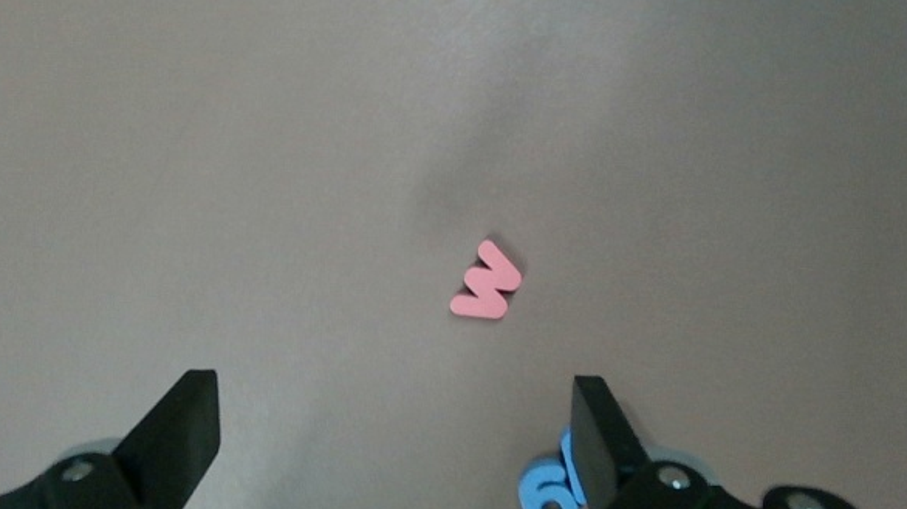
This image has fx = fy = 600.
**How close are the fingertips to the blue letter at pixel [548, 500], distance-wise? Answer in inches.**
5.7

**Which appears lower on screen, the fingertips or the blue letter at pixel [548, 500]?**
the blue letter at pixel [548, 500]

